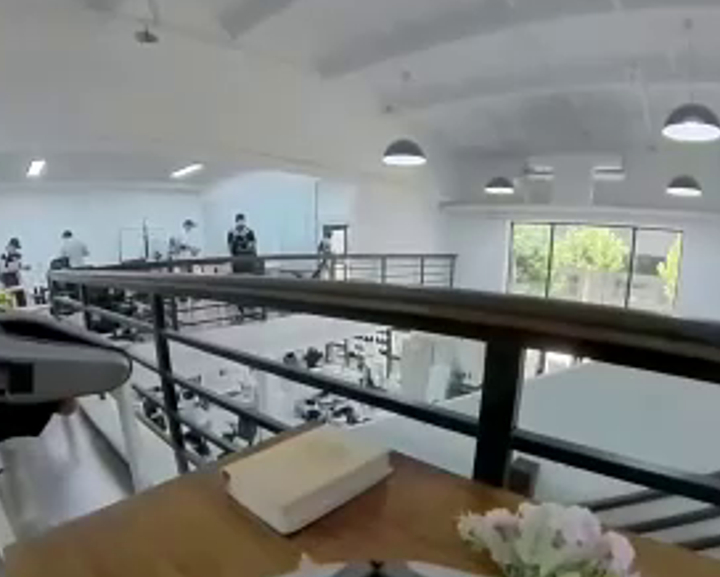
Which of the two, point (48,541) or point (271,54), is further from the camera? Answer: point (271,54)
In this picture, how far from the camera is point (205,197) in metres? Answer: 6.29 meters
I need to know which of point (626,70) and point (506,78) is farther from the camera. Answer: point (506,78)
